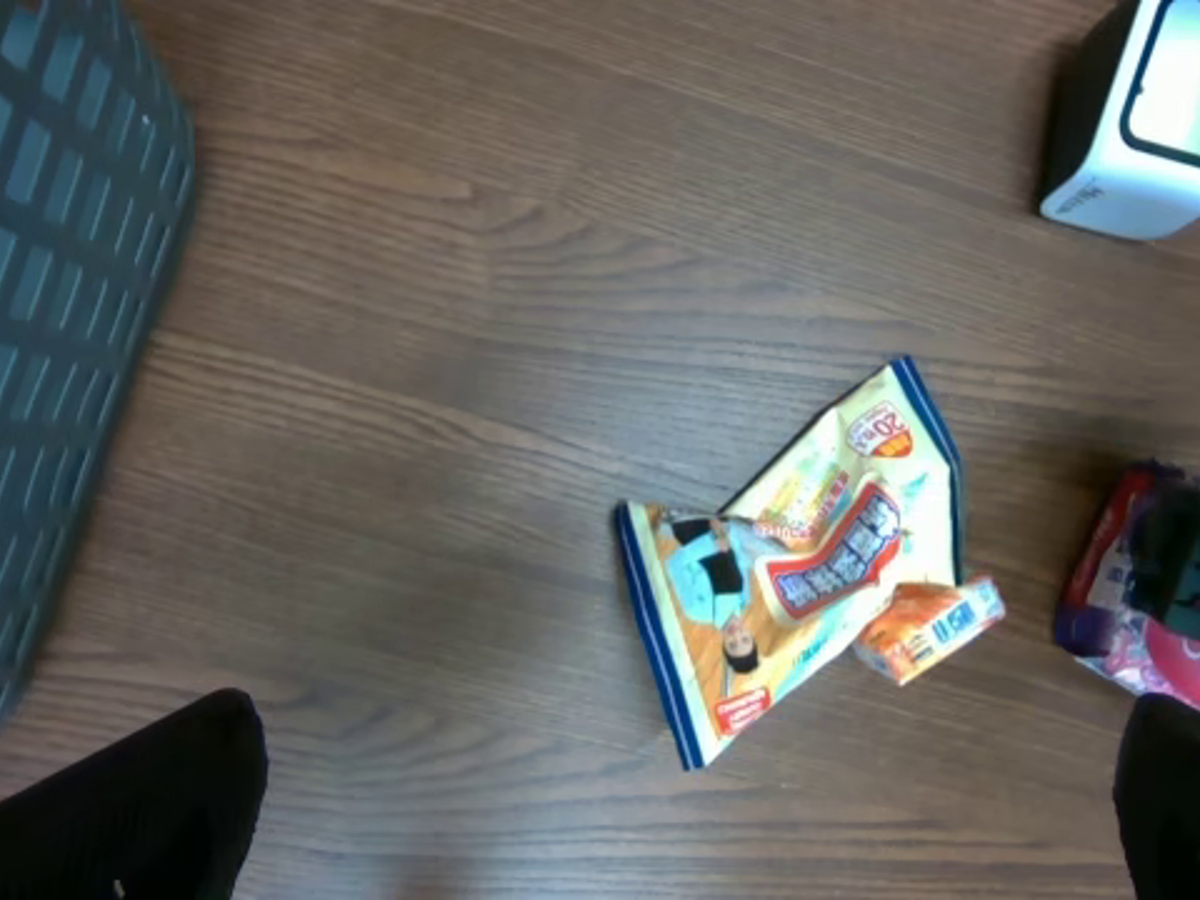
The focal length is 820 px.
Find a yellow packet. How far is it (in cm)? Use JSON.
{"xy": [761, 578], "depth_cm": 42.0}
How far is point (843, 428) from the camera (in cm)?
46.0
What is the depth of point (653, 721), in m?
0.45
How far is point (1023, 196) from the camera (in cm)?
50.6
